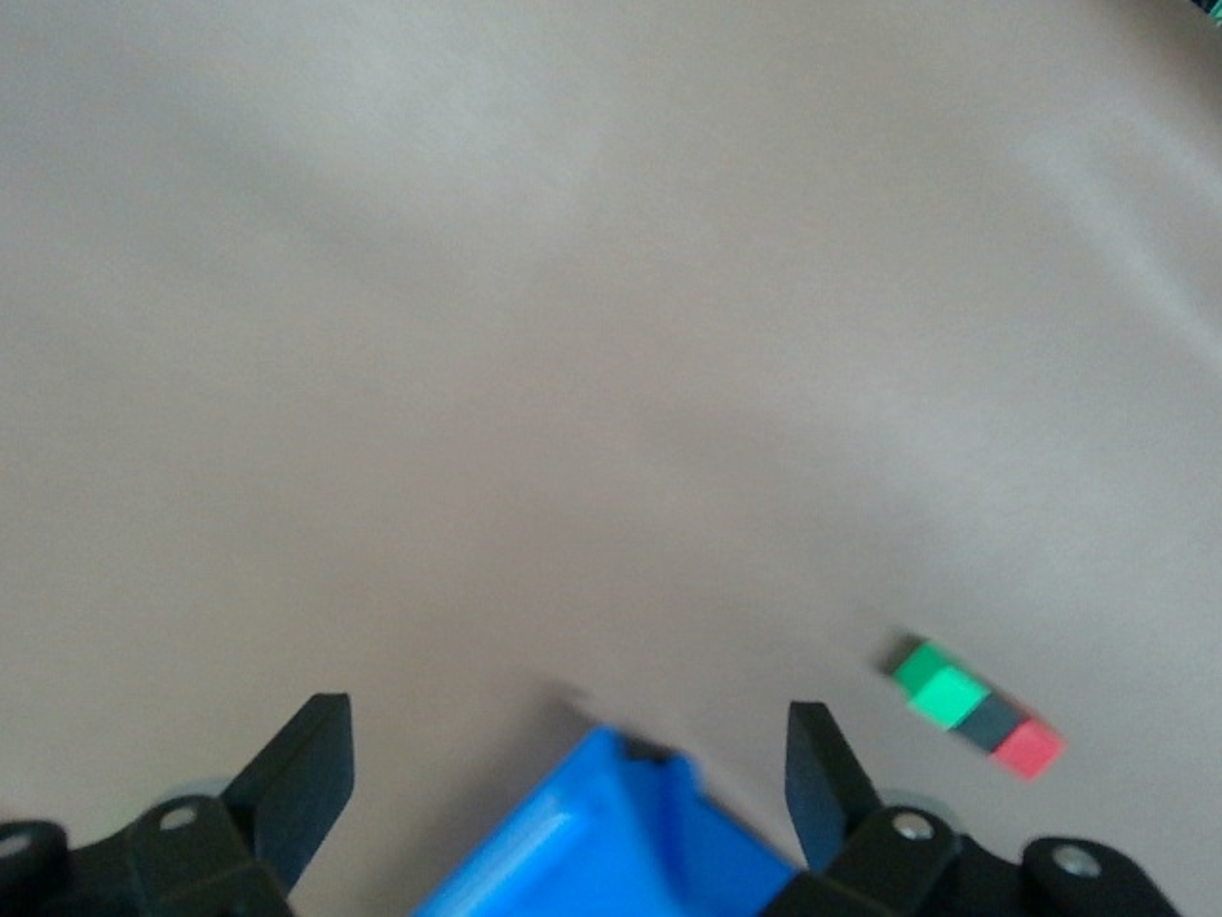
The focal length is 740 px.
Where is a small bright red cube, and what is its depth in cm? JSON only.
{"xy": [1033, 746], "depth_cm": 45.6}
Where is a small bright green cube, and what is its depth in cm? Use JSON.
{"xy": [944, 692], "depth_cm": 46.1}
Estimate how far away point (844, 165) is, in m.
0.42
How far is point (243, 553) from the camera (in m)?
0.50
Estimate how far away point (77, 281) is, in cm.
46.2
